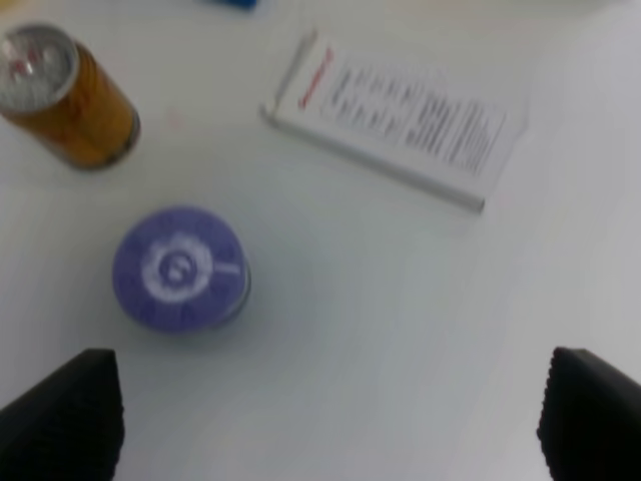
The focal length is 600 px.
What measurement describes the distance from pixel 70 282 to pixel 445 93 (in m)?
0.28

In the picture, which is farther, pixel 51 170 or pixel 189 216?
pixel 51 170

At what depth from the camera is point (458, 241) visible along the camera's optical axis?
398mm

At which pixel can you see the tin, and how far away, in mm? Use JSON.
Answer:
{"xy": [181, 268], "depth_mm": 348}

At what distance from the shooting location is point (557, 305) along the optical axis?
380mm

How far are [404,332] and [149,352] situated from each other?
0.17 m

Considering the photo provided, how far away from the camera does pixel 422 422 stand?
14.50 inches

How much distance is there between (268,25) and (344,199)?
6.05 inches

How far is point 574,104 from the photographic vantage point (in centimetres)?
41.9

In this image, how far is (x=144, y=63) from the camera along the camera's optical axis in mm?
460

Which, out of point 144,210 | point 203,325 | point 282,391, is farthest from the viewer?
point 144,210

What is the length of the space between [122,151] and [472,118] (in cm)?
24.1

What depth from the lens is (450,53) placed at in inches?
17.31

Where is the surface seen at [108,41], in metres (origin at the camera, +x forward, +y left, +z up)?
(0.469, 0.161, 0.156)

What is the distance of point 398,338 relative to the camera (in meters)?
0.38

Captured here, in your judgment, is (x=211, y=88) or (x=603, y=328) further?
(x=211, y=88)

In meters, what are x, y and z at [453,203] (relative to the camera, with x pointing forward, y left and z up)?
(0.405, -0.090, 0.027)

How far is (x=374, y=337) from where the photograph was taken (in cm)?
38.5
